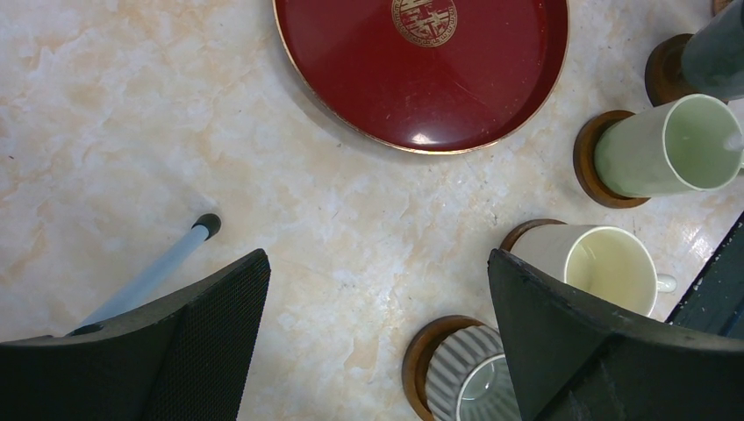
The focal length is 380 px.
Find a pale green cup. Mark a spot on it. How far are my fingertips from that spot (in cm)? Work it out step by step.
Where the fingertips would meet: at (378, 260), depth ~ 14.9 cm
Pale green cup: at (696, 123), depth ~ 35.8 cm
Ahead = object depth - fingertip depth = 35.8 - 14.9 = 20.9 cm
Right of the fingertips ~ 30.4 cm
Down from the fingertips ~ -10.3 cm
Straight-line distance = sqrt(ahead**2 + right**2 + down**2) = sqrt(20.9**2 + 30.4**2 + (-10.3)**2) = 38.3 cm
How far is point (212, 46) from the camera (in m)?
0.35
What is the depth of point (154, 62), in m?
0.34
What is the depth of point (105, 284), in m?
0.32
